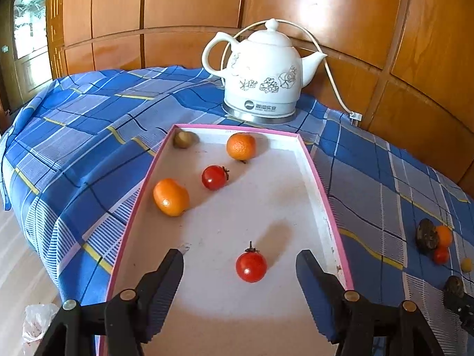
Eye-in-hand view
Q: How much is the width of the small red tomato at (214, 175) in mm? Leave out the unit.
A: 30
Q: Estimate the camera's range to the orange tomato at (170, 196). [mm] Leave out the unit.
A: 195
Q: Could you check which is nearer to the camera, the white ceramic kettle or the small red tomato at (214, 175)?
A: small red tomato
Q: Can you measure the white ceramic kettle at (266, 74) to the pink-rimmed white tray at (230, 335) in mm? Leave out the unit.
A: 360
